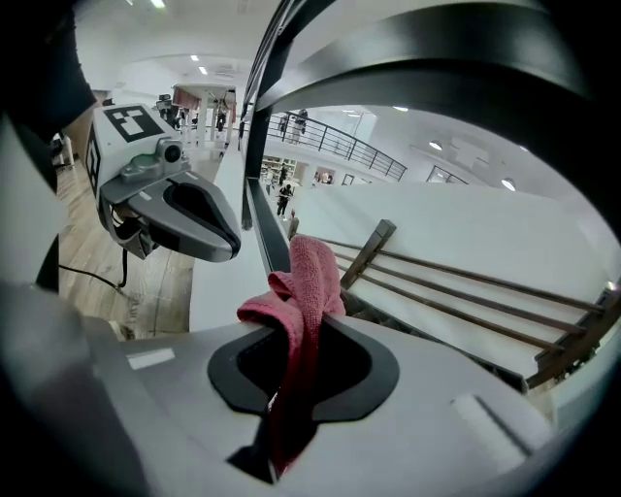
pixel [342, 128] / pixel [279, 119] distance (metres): 3.06
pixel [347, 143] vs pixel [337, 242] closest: pixel [337, 242]
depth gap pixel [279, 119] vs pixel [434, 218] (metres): 2.22
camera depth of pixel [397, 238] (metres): 1.28
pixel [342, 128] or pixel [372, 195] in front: pixel [372, 195]
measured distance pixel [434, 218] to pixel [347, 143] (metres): 4.49
